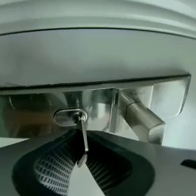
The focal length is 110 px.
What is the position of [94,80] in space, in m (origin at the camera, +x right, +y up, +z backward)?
(-0.004, 0.021, -0.127)

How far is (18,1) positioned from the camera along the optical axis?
0.204 ft

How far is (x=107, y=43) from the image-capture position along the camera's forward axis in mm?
115

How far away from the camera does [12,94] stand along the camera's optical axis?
0.317 feet

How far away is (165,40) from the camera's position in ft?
0.44

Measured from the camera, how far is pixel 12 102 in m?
0.10

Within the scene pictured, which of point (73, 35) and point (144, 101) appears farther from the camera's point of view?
point (144, 101)

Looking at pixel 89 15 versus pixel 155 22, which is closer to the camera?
pixel 89 15

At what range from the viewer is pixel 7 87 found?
0.10 m

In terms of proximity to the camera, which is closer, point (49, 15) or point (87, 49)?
point (49, 15)

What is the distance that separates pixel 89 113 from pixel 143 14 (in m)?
0.14

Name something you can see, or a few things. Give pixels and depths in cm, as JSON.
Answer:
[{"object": "metal plate", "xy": [20, 109], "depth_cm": 10.6}, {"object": "lock", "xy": [70, 117], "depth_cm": 13.4}, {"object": "key", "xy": [82, 160], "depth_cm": 10.6}]

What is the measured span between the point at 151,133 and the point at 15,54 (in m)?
0.17

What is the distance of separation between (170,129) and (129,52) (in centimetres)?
21.2

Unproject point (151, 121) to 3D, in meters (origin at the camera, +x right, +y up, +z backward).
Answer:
(0.056, -0.025, -0.117)

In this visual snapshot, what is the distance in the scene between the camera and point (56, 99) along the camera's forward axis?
112 millimetres

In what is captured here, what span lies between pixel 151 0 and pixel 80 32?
0.10 metres

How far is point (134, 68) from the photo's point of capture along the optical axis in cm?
13.9
